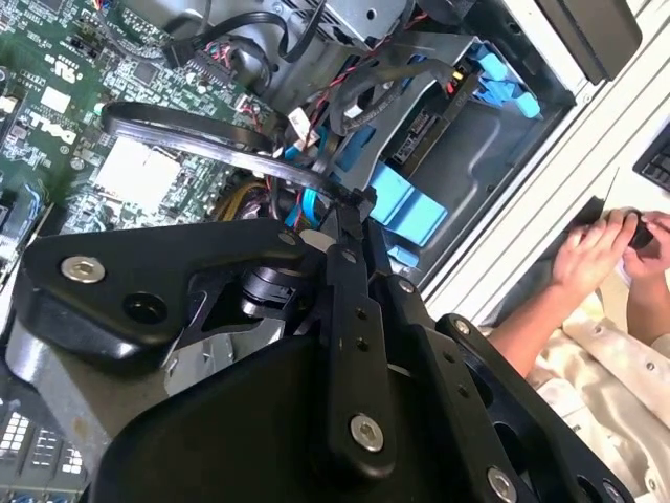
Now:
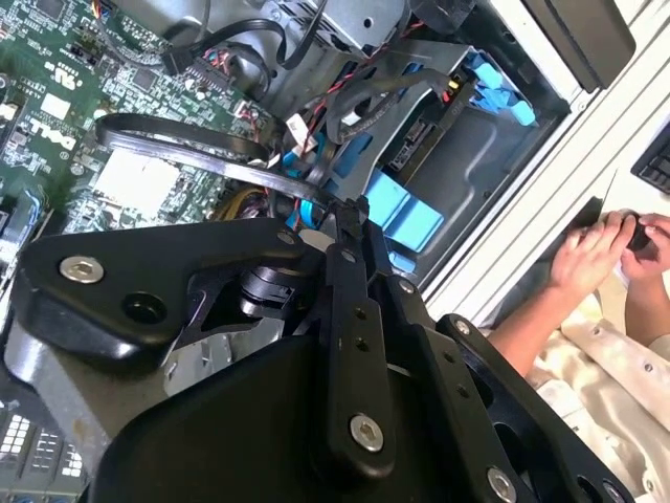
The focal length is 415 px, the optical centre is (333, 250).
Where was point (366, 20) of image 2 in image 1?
[370, 11]
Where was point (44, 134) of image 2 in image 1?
[44, 128]
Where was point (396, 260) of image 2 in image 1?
[399, 254]
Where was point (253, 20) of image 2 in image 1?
[255, 13]
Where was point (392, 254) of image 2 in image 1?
[394, 248]
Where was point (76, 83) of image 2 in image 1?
[77, 76]
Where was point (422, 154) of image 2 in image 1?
[426, 146]
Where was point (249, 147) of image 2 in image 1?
[253, 138]
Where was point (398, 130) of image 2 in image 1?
[401, 122]
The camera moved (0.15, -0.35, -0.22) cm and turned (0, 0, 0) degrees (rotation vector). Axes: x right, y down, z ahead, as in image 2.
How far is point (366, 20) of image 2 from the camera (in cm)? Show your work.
Match in image 1: (370, 11)
Lens distortion: small
With the camera's turn undone = (370, 11) rotated by (0, 0, 0) degrees = (370, 11)
Shift in y = 11 - 20 = -9 px, too small to triangulate
Estimated depth ~ 22.8 cm
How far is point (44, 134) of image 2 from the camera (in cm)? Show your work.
Match in image 1: (44, 128)
Lens distortion: small
With the camera's turn undone = (44, 128) rotated by (0, 0, 0) degrees = (44, 128)
Shift in y = 128 - 134 = -6 px, too small to triangulate
Estimated depth ~ 26.8 cm
